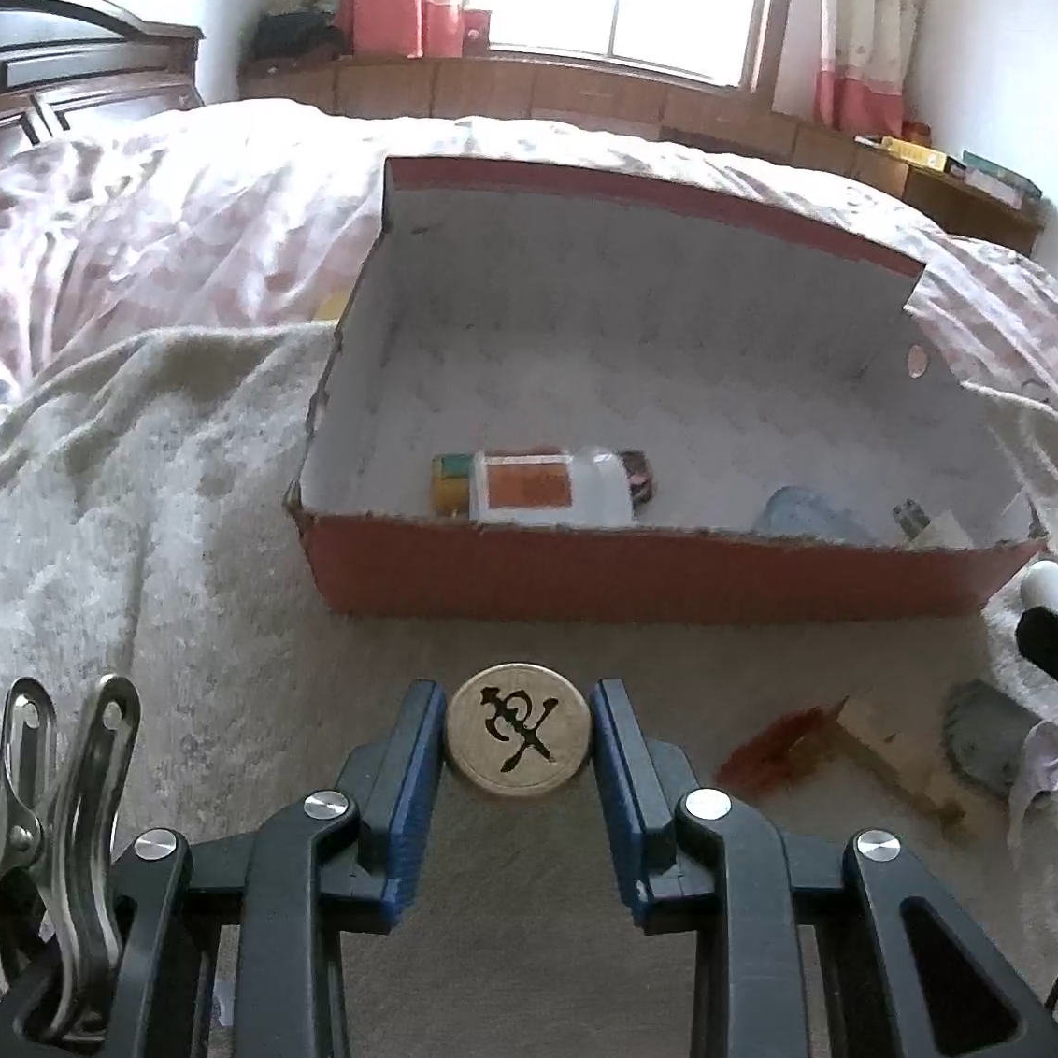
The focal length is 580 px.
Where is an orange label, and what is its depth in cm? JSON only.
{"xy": [518, 479], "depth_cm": 15.8}
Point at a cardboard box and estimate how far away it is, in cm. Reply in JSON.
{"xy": [522, 307], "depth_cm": 26.3}
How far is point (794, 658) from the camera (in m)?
0.18
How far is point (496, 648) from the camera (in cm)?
17.2
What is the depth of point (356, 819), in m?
0.08
